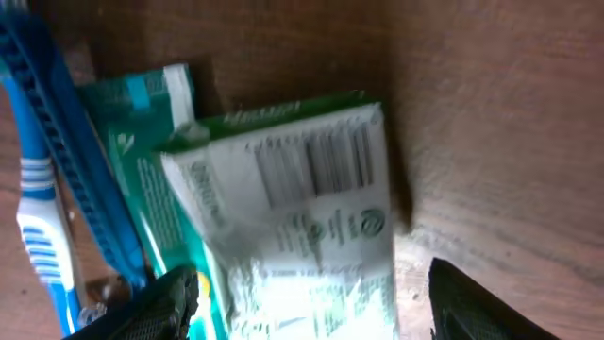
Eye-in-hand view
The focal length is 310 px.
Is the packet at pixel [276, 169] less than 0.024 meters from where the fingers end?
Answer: no
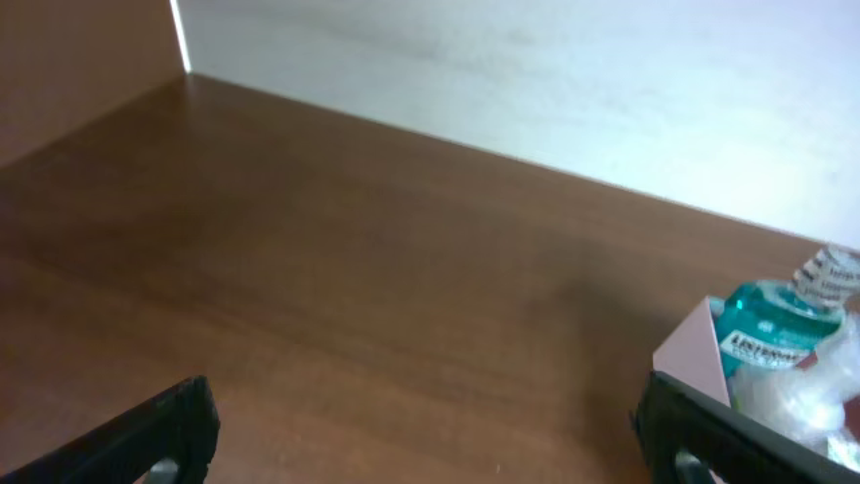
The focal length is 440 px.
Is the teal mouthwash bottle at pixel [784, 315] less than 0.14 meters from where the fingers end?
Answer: no
